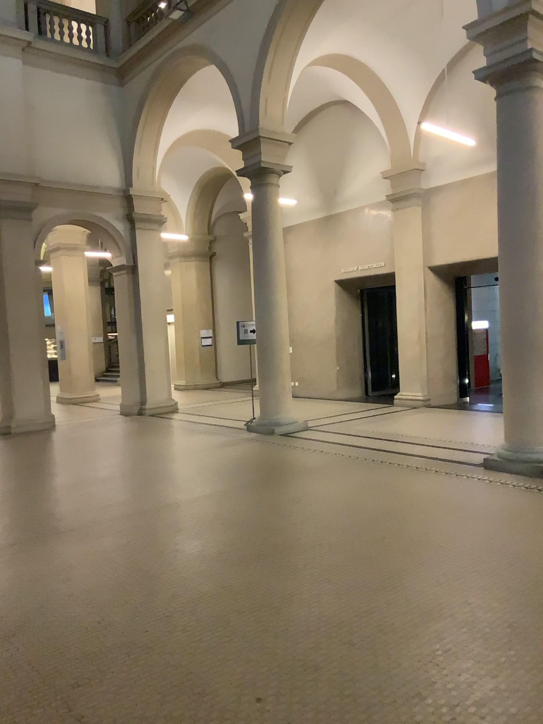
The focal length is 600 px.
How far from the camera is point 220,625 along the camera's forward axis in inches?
127

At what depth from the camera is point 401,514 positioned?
4855mm

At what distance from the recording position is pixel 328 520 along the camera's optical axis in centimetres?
483

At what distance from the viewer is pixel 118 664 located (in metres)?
2.89

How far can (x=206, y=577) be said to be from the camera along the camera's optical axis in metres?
3.87

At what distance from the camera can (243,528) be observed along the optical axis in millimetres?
4746

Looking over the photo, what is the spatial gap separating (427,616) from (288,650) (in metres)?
0.80

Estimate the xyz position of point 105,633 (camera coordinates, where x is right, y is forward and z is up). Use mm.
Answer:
(-881, 3189, -1486)

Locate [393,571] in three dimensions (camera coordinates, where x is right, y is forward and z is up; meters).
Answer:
(0.78, 3.81, -1.38)

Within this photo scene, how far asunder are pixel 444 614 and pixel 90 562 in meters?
2.37

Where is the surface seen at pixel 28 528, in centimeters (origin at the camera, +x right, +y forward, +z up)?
(-197, 487, -142)

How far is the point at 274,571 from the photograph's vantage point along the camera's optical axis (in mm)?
3904

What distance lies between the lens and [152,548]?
14.4 ft

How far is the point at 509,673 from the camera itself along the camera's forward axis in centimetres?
268
